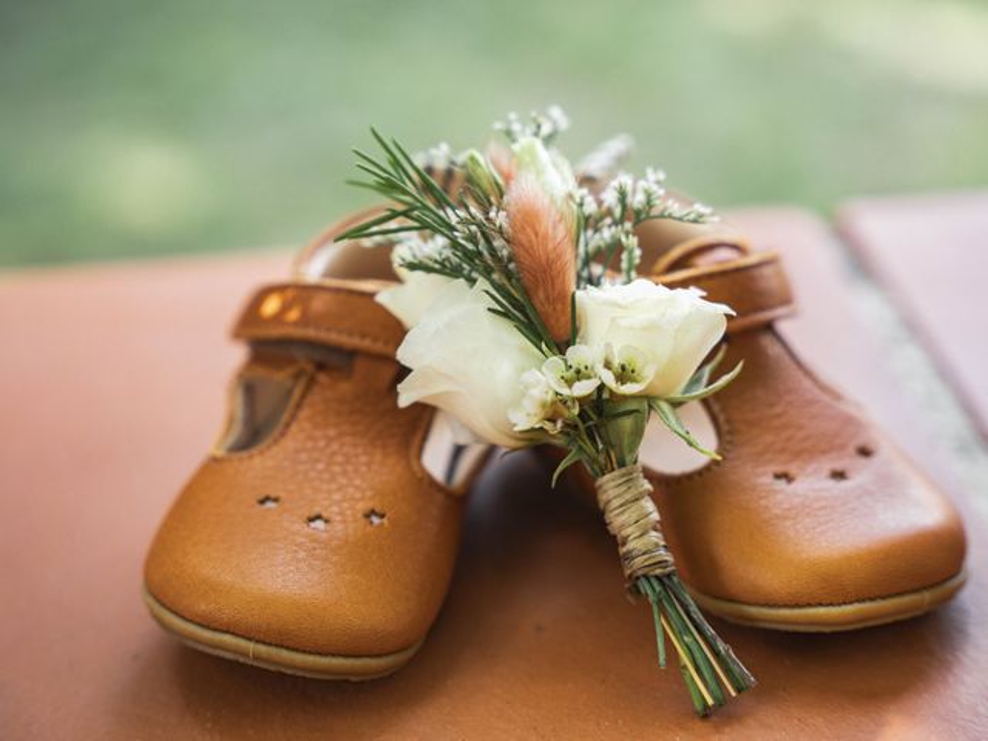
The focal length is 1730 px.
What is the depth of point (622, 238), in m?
0.327
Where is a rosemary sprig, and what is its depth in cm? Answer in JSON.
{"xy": [454, 227], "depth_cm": 32.4}
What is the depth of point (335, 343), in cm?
36.1
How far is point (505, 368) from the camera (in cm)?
31.3
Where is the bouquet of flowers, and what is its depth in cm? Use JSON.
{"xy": [554, 335], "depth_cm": 31.9}
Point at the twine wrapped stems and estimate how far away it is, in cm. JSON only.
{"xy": [667, 590], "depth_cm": 32.0}
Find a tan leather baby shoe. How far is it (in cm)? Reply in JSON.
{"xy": [317, 488], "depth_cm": 34.6}
